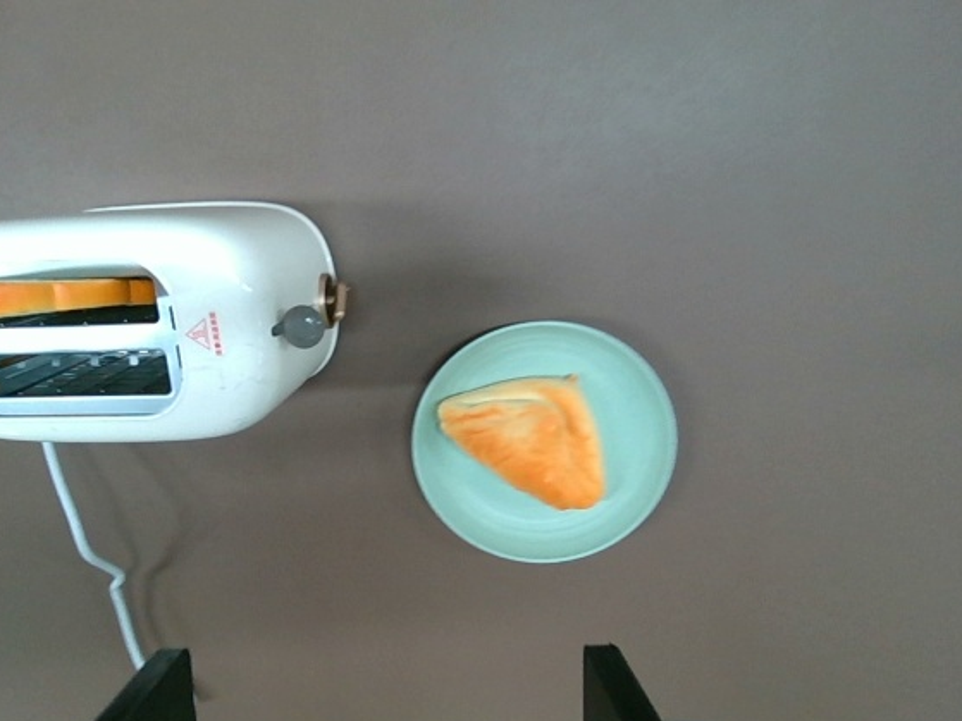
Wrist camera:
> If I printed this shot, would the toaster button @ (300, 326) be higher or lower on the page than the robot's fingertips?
The toaster button @ (300, 326) is higher in the shot.
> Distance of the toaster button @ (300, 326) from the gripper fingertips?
24.6cm away.
